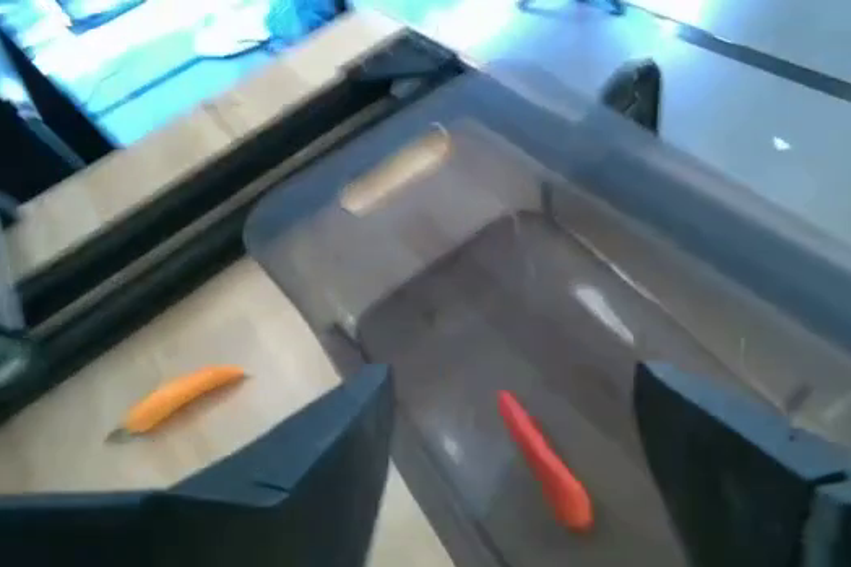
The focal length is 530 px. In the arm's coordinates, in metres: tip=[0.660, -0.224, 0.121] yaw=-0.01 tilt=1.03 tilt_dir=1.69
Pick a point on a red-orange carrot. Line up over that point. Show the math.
Red-orange carrot: pixel (541, 463)
Where the gripper would land: (566, 523)
Gap right in the image ≈ -0.007 m
Gap up in the image ≈ 0.022 m
Image right, in the arm's axes = (cos(yaw), sin(yaw)) = (cos(-0.01), sin(-0.01)) = (1.000, -0.010)
Image up, in the arm's axes = (-sin(yaw), cos(yaw)) = (0.010, 1.000)
Move = gap right × image right + gap up × image up = -0.007 × (1.000, -0.010) + 0.022 × (0.010, 1.000) = (-0.007, 0.022) m
Target = tip + move = (0.660, -0.224) + (-0.007, 0.022) = (0.653, -0.202) m
Distance to move = √((-0.007)² + 0.022²) = 0.023 m
Already lined up (within 0.02 m)? 0.023 ≥ 0.02, so no
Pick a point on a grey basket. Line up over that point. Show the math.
Grey basket: pixel (449, 325)
Where the gripper would land: (566, 523)
Gap right in the image ≈ -0.047 m
Gap up in the image ≈ 0.094 m
Image right, in the arm's axes = (cos(yaw), sin(yaw)) = (cos(-0.01), sin(-0.01)) = (1.000, -0.010)
Image up, in the arm's axes = (-sin(yaw), cos(yaw)) = (0.010, 1.000)
Move = gap right × image right + gap up × image up = -0.047 × (1.000, -0.010) + 0.094 × (0.010, 1.000) = (-0.046, 0.094) m
Target = tip + move = (0.660, -0.224) + (-0.046, 0.094) = (0.614, -0.130) m
Distance to move = √((-0.046)² + 0.094²) = 0.105 m
Already lined up (within 0.02 m)? 0.105 ≥ 0.02, so no
